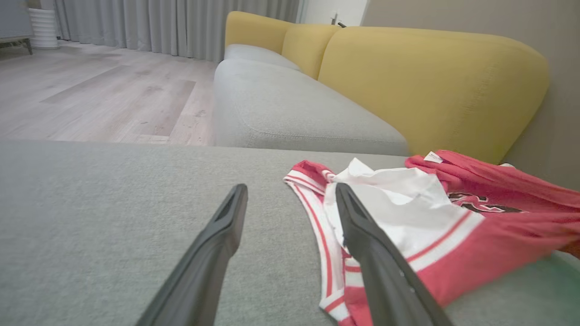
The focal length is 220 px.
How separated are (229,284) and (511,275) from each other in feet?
0.898

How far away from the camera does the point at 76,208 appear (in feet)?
0.607

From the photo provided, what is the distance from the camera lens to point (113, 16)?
258.3cm

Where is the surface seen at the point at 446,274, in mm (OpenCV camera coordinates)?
(125, 81, 173)

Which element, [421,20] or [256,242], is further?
[421,20]

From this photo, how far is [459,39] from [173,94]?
66.24 inches

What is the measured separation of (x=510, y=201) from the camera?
27.2cm

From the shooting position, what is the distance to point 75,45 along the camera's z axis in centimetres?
242.9

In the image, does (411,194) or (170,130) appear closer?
(411,194)

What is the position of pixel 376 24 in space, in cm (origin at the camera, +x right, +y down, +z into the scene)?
(58.0, -100.3, 145.8)

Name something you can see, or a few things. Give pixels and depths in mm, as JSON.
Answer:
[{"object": "garment", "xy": [475, 244], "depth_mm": 193}, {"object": "yellow backrest", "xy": [430, 81], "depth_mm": 696}, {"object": "grey cushion", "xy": [113, 217], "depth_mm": 184}]

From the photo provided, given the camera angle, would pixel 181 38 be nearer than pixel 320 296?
No

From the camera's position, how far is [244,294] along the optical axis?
0.493ft

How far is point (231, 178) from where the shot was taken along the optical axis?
263 millimetres

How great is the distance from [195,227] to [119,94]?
5.539ft

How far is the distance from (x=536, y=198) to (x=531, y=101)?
56.9 cm

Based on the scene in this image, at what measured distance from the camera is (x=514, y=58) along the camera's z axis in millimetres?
541

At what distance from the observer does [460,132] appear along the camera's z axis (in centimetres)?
63.3
